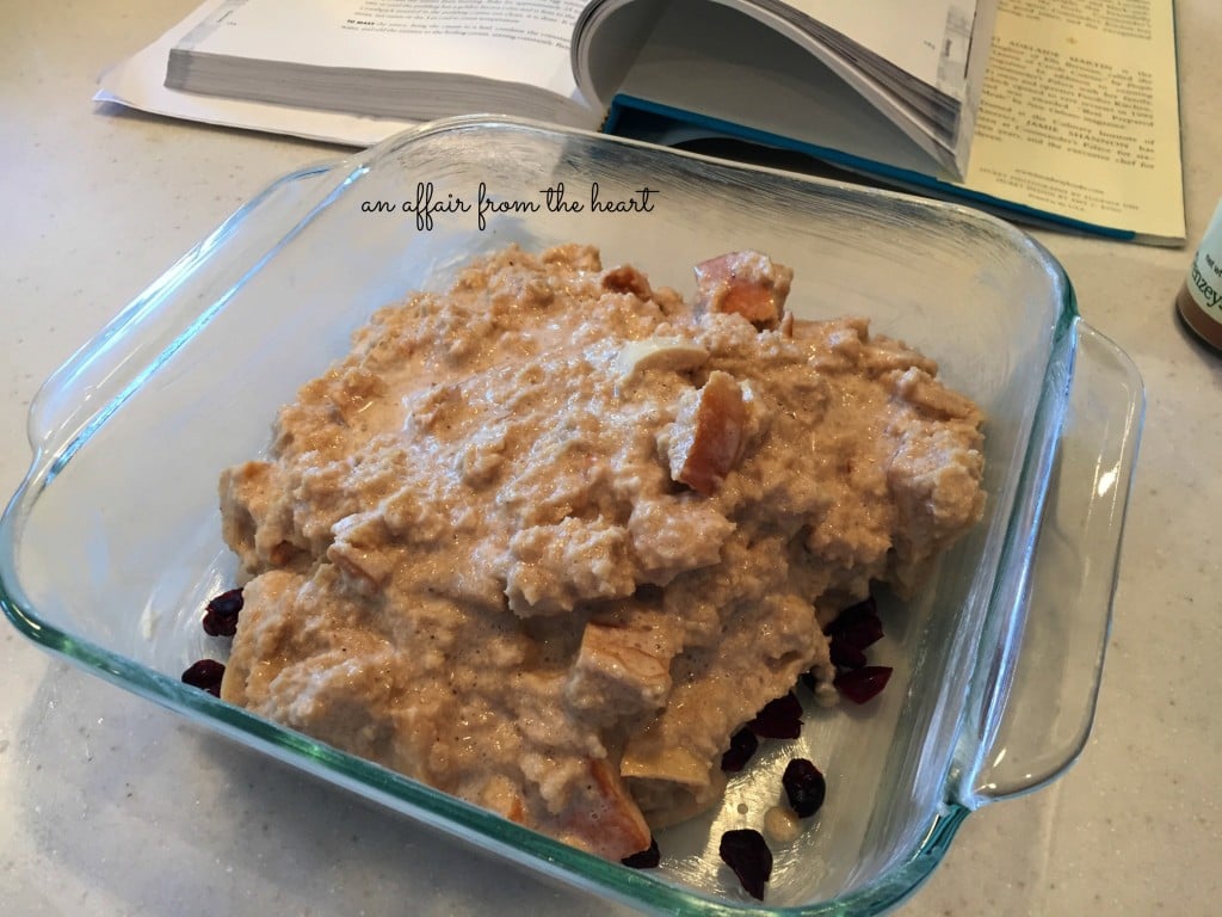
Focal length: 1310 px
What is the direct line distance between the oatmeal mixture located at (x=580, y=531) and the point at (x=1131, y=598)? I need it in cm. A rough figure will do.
Approximately 18 cm.

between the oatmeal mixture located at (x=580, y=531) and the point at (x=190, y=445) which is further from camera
That's the point at (x=190, y=445).

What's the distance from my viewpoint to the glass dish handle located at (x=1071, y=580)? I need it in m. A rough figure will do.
Around 0.32 m.

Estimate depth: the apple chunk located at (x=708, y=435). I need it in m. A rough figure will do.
It's 0.33 m away.

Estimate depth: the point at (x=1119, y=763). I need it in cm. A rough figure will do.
Approximately 36 cm.

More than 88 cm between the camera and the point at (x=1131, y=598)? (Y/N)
N.

